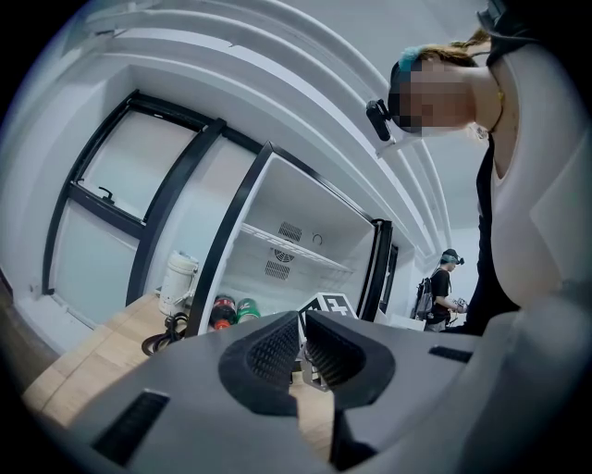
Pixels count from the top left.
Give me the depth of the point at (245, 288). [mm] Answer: About 409 mm.
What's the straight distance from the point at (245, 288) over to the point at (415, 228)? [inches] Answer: About 85.1 in.
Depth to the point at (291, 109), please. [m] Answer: About 0.760 m.
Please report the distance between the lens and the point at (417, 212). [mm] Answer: About 1323 mm.
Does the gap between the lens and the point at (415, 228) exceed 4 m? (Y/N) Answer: N.
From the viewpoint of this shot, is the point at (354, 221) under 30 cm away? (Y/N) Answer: N.
